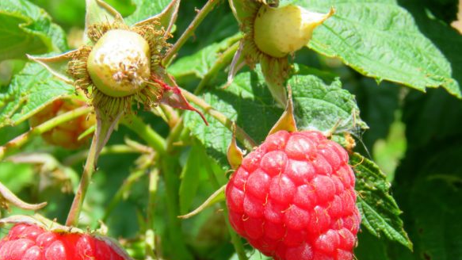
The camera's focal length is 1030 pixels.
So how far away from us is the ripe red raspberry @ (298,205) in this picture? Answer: 14.3 cm
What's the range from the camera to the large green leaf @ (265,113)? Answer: 16.4 cm
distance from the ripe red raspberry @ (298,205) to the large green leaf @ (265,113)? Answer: 2.6 cm
